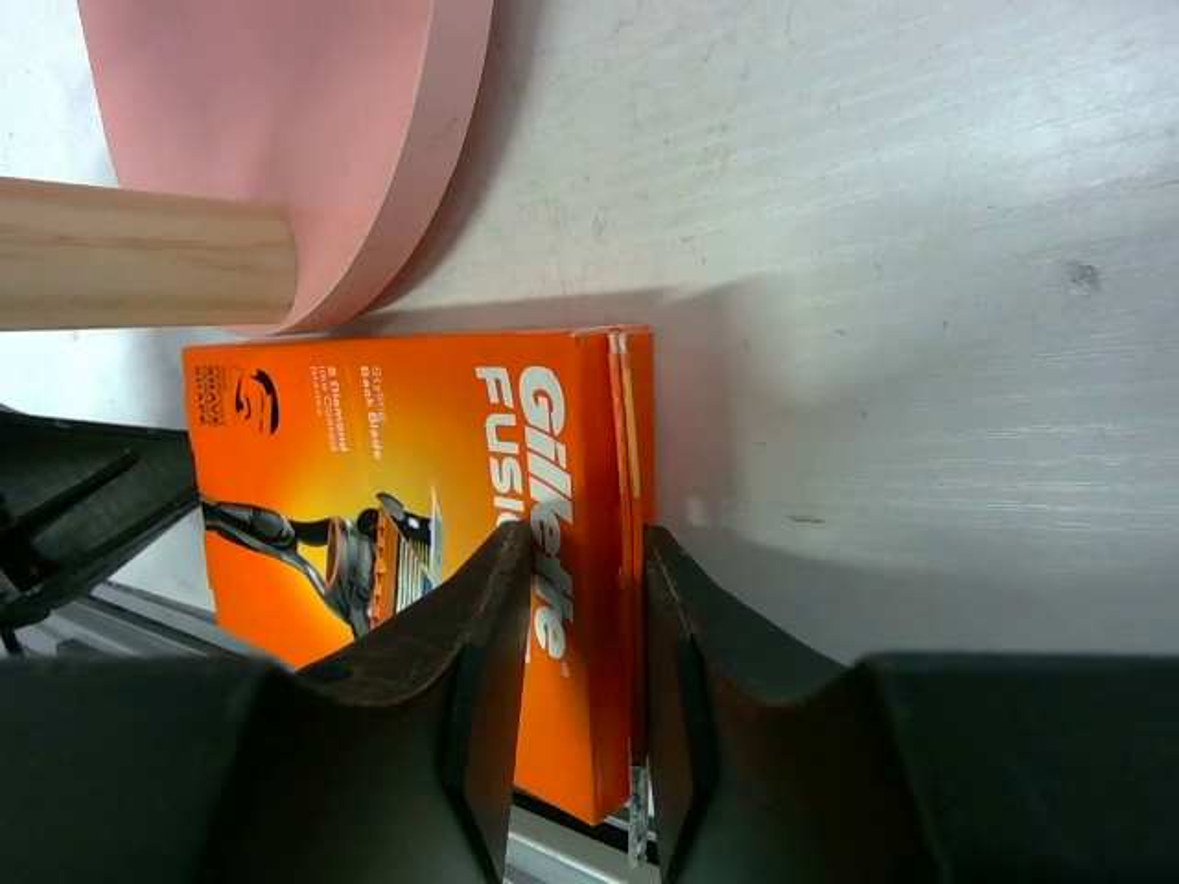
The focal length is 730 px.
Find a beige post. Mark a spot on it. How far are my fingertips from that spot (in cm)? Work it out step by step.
Where the fingertips would meet: pixel (571, 531), depth: about 14.9 cm
Beige post: pixel (93, 256), depth: about 14.2 cm
Ahead = object depth - fingertip depth = 14.2 - 14.9 = -0.7 cm
Right of the fingertips: about -9.5 cm
Down from the fingertips: about -5.5 cm
Total distance = sqrt(ahead^2 + right^2 + down^2) = sqrt((-0.7)^2 + (-9.5)^2 + (-5.5)^2) = 11.0 cm
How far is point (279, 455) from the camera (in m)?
0.205
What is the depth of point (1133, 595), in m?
0.100
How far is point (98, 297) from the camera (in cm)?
14.5
